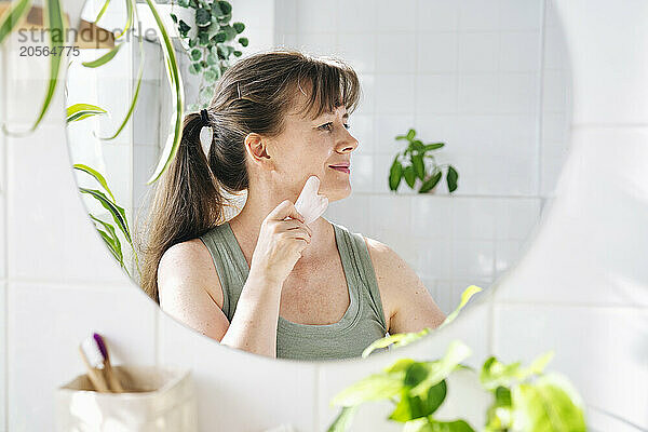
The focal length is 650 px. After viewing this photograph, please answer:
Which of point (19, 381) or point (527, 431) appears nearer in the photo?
point (527, 431)

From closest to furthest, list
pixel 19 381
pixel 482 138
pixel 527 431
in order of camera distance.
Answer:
pixel 527 431 < pixel 482 138 < pixel 19 381

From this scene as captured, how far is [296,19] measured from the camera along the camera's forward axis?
2.75ft

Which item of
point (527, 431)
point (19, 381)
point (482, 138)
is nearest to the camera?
point (527, 431)

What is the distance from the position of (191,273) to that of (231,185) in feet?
0.44

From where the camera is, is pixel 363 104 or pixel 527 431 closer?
pixel 527 431

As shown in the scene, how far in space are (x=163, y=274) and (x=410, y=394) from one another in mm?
382

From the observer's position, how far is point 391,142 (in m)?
0.83

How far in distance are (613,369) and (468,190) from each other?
31 centimetres

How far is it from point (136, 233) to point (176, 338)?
161mm

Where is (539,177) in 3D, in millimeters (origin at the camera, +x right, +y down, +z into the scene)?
(275, -49, 828)

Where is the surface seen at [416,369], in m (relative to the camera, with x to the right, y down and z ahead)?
(0.11, 0.18, 0.76)

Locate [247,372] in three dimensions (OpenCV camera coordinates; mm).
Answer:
(-107, 219, 911)

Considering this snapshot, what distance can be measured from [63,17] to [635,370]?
91 centimetres

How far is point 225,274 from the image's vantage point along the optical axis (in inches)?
34.5

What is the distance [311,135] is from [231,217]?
0.15 metres

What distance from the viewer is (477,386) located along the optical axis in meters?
0.88

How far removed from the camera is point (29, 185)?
37.9 inches

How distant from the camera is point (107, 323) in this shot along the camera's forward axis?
95cm

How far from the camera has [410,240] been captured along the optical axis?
32.9 inches

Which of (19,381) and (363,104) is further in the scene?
(19,381)

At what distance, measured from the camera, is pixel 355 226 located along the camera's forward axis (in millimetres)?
841

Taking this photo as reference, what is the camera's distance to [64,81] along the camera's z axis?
3.03 feet
